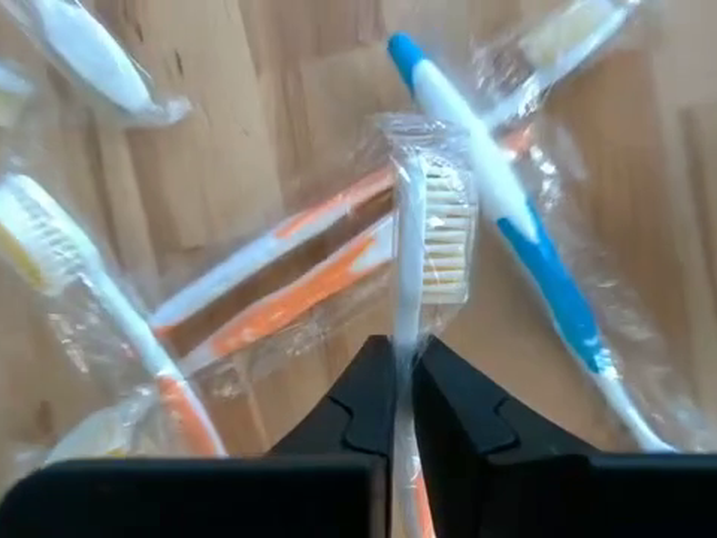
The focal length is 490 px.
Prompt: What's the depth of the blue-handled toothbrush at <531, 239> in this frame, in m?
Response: 0.142 m.

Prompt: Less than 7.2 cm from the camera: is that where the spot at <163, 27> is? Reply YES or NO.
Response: NO.

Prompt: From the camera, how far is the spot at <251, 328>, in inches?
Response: 6.0 in.

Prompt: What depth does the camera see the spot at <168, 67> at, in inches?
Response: 5.9 in.

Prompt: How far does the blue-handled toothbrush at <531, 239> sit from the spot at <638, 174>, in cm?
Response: 4.8 cm.

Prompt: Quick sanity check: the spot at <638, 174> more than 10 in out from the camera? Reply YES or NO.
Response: NO.

